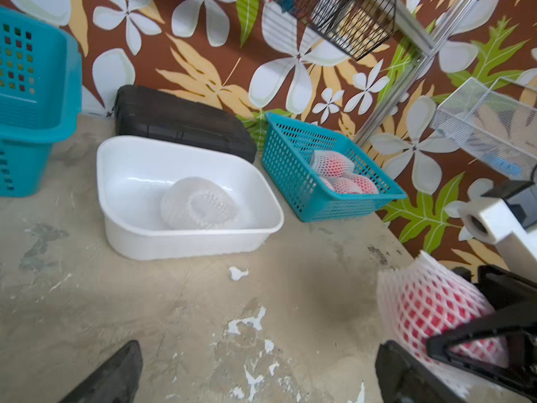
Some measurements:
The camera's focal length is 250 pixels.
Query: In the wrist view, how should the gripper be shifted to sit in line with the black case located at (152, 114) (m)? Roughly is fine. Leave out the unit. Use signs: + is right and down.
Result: [-0.17, -0.05]
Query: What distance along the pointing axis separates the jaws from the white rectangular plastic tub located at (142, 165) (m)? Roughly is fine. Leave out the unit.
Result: 0.29
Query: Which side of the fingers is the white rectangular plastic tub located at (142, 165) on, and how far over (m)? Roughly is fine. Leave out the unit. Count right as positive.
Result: -0.17
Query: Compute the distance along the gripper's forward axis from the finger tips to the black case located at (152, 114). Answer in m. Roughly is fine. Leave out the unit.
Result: 0.35
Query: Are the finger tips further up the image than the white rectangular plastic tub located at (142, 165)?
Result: no
